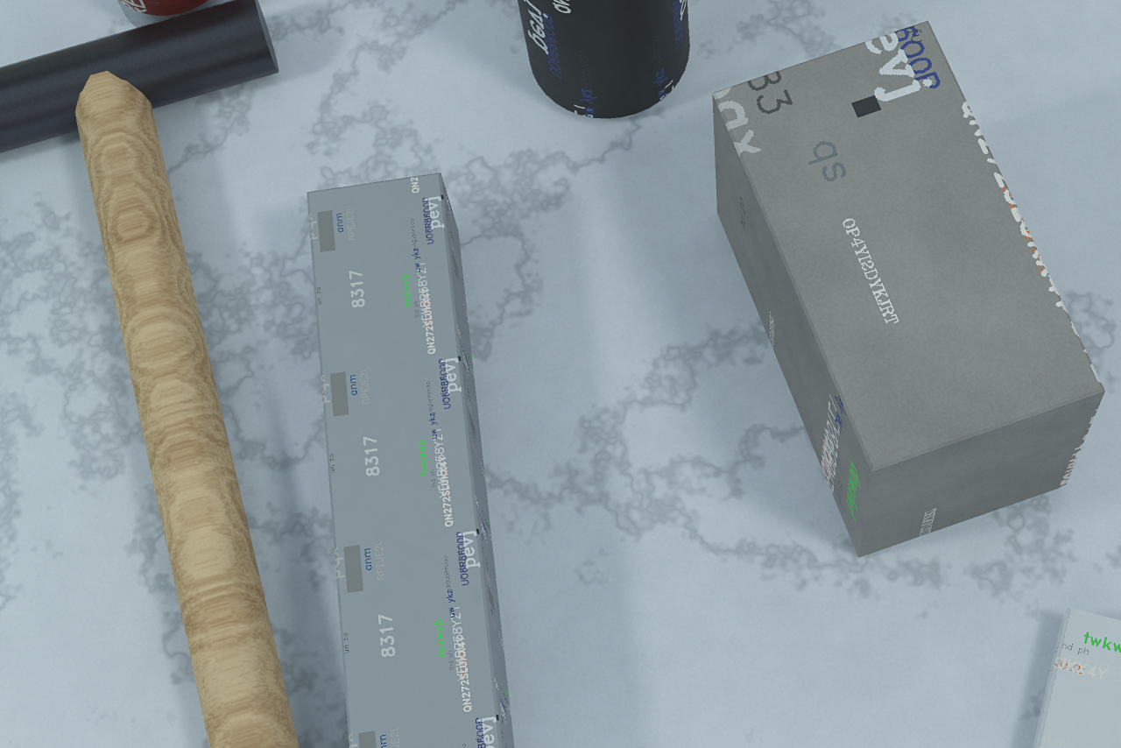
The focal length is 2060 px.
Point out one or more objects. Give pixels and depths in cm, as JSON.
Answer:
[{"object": "box", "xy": [899, 289], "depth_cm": 55.6}]

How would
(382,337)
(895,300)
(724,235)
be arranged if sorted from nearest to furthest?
(895,300) → (382,337) → (724,235)

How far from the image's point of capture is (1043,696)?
0.588 metres

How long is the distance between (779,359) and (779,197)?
7.4 centimetres

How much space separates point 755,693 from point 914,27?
0.645 ft

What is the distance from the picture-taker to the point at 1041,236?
0.643 meters

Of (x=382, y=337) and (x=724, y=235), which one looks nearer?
(x=382, y=337)

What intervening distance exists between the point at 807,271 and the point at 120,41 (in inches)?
9.86

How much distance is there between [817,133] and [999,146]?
0.105 metres

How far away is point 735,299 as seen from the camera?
0.644m

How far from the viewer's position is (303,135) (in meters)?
0.680

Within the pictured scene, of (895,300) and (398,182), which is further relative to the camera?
(398,182)

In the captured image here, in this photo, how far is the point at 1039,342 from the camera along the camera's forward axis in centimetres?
54.7

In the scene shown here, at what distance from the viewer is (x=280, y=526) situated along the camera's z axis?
2.061 feet

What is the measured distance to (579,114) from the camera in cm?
66.8

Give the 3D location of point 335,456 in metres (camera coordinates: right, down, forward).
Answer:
(-0.065, 0.024, 0.591)

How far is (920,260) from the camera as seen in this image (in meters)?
0.559

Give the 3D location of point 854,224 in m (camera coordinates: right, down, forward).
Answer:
(0.081, -0.041, 0.565)
